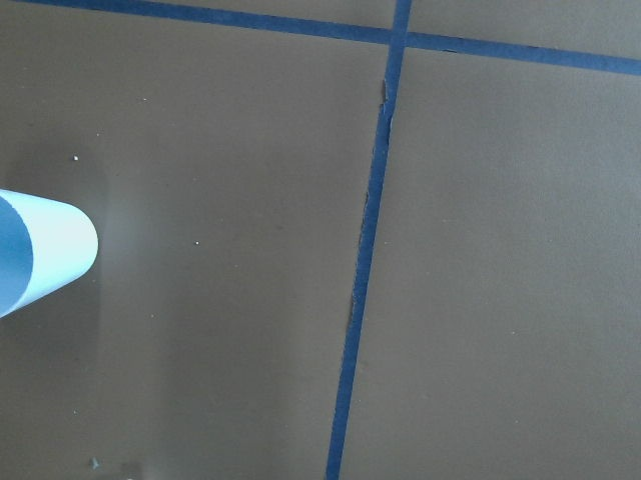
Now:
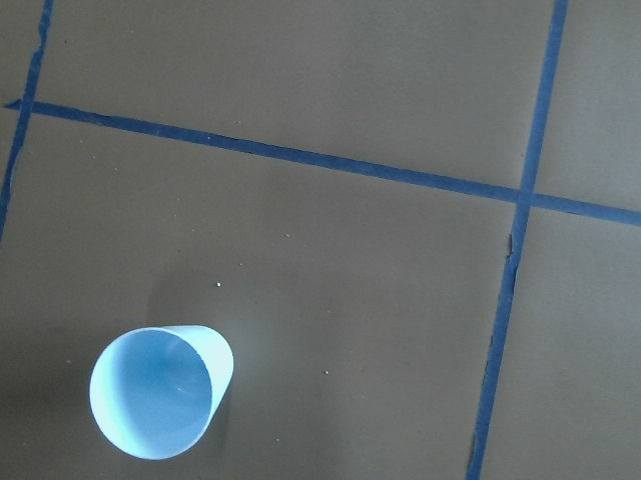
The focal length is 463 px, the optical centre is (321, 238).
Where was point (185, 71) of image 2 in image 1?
out of view
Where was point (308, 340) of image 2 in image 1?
[176, 210]
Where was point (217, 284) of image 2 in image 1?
[74, 158]
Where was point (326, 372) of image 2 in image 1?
[196, 243]
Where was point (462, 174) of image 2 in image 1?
[328, 16]
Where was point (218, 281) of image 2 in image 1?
[75, 154]
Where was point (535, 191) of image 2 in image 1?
[409, 29]
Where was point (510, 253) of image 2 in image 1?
[384, 101]
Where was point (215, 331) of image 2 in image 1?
[76, 208]
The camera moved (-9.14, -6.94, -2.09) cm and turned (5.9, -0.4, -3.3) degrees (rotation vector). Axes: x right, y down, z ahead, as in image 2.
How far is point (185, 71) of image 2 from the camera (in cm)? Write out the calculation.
Match in image 1: out of view, so can't triangulate
Estimated depth ≈ 36.7 cm
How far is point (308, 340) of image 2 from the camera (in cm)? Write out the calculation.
Match in image 1: (176, 210)
Lens distortion: small
Corrected for the turn = (176, 210) rotated by (-5.9, 0.4, 3.3) degrees = (180, 250)
Parallax in x = 180 - 308 = -128 px
Pixels from centre = 180 - 321 = -141 px
Depth = (focal length × move right - pixels from centre × move ahead) / parallax = (463 × (-9.14) - (-141) × (-2.09)) / (-128) = (-4231.82 - 294.69) / (-128) = -4526.51 / (-128) = 35.4 cm
